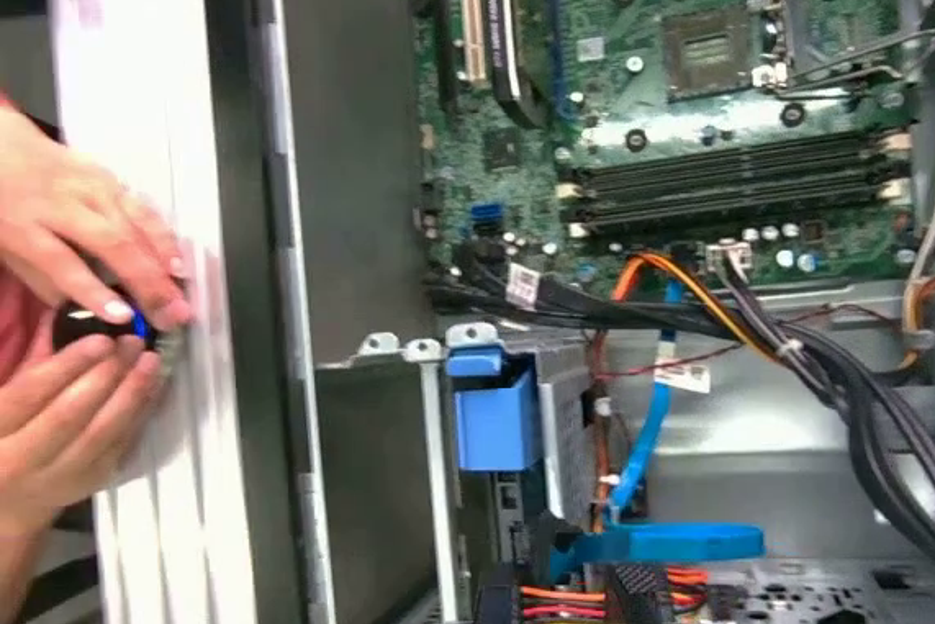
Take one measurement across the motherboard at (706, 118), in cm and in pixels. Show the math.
Real span: about 24.8 cm
Opposite edges: (420, 118), (912, 118)
Span in pixels = 912 - 420 = 492 px
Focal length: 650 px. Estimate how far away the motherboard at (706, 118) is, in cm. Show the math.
Distance from the camera = focal length * real span / span in pixels = 650 * 24.8 / 492 = 32.8 cm
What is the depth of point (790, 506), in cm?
33.3
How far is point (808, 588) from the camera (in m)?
0.318
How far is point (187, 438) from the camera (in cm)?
44.8
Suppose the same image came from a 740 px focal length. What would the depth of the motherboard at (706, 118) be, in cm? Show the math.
Distance from the camera = focal length * real span / span in pixels = 740 * 24.8 / 492 = 37.3 cm
